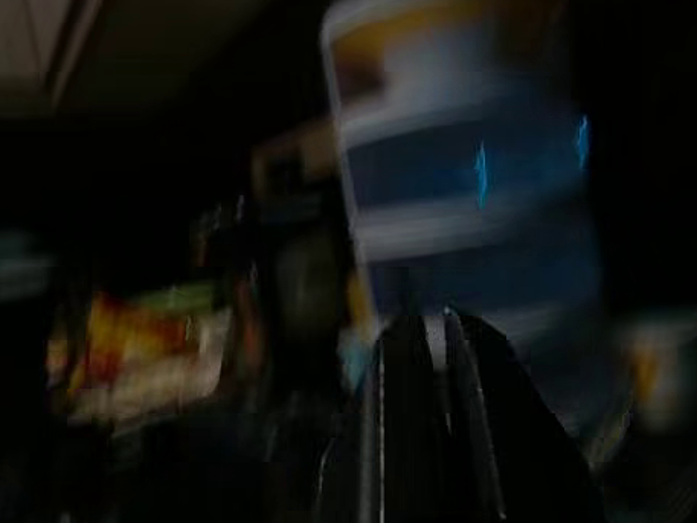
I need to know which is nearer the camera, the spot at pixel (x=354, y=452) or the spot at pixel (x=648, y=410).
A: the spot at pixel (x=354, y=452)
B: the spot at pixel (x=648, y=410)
A
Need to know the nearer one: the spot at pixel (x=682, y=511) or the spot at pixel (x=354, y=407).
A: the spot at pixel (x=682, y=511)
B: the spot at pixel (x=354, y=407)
B
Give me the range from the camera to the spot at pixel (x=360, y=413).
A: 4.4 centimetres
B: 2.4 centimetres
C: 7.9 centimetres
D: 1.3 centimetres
C
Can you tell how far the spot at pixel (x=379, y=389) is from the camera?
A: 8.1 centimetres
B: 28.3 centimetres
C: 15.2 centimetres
A
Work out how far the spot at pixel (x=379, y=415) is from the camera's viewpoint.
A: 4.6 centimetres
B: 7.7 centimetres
B
